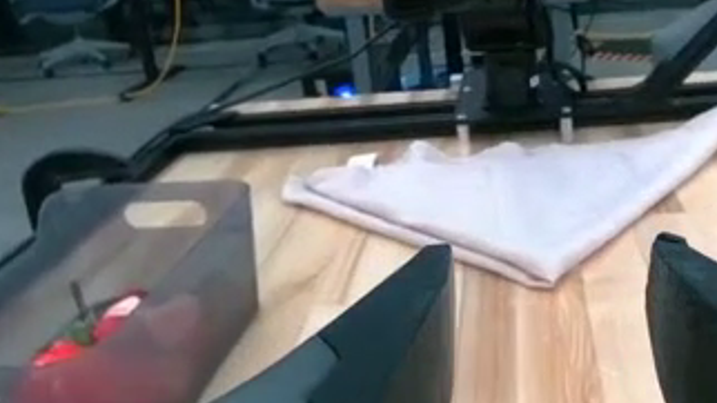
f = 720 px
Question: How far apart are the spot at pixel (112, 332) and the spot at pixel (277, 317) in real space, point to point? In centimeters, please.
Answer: 15.4

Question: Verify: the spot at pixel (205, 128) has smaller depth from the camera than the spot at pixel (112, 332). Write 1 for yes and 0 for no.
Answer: 0

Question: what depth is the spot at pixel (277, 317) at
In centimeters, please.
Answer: 48.0

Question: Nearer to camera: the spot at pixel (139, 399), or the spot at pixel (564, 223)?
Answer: spot at pixel (139, 399)

